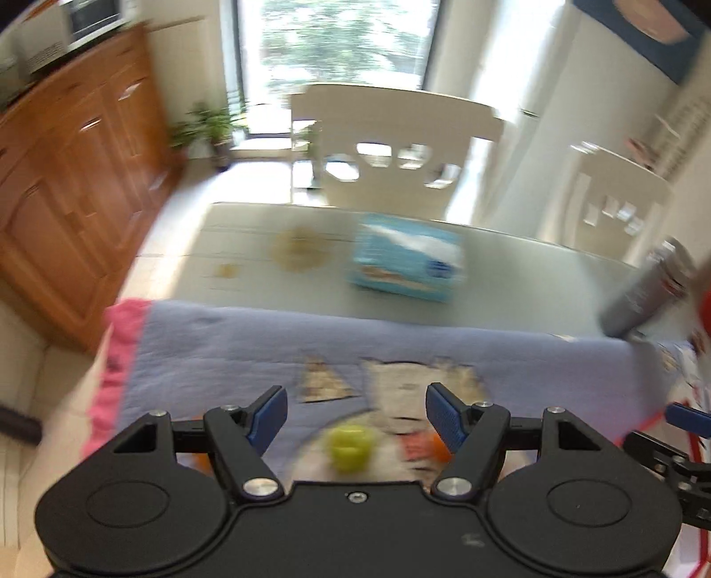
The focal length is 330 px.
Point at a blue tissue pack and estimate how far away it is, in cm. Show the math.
Position in the image: (411, 258)
Edges: (355, 247), (463, 268)
Size in the image = √((463 − 355)² + (268 − 247)²) = 110 px
True size ≈ 13.3 cm
Depth = focal length × true size / size in the image = 330 × 13.3 / 110 = 39.9 cm
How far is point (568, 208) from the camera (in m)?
0.53
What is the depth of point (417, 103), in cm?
41.9
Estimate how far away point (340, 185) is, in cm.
52.2
